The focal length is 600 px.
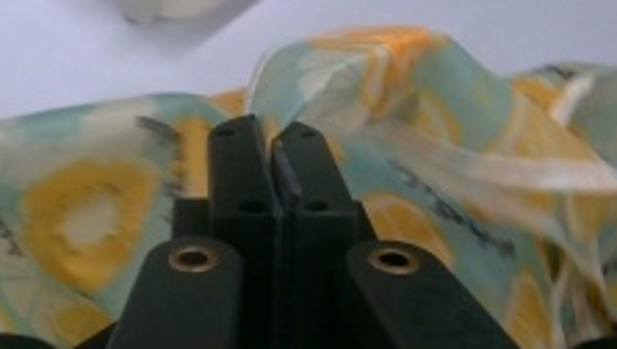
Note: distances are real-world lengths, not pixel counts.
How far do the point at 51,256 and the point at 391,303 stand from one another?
0.362 ft

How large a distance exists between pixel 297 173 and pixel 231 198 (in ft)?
0.04

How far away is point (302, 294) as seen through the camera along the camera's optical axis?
87mm

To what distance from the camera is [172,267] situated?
0.07m

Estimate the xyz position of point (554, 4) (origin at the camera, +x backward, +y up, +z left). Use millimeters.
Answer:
(-423, 112, -159)

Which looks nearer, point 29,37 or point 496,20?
point 29,37

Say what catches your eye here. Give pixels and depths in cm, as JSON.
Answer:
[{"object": "cloth", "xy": [48, 225], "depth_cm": 14.7}]

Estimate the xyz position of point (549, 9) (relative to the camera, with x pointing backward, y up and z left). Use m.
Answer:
(-0.416, 0.107, -0.153)

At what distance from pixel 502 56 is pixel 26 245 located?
0.30 meters

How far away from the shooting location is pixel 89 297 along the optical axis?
0.15 m

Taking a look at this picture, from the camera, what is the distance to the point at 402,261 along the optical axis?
81mm

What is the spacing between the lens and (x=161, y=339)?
0.06 metres

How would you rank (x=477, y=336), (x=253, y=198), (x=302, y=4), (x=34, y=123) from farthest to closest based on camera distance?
(x=302, y=4) > (x=34, y=123) > (x=253, y=198) > (x=477, y=336)

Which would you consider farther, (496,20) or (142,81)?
(496,20)

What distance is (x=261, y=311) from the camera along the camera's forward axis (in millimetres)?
87

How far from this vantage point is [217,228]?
8.4cm

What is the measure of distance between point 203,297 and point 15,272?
10.1cm

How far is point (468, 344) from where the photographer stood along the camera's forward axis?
6.4 cm
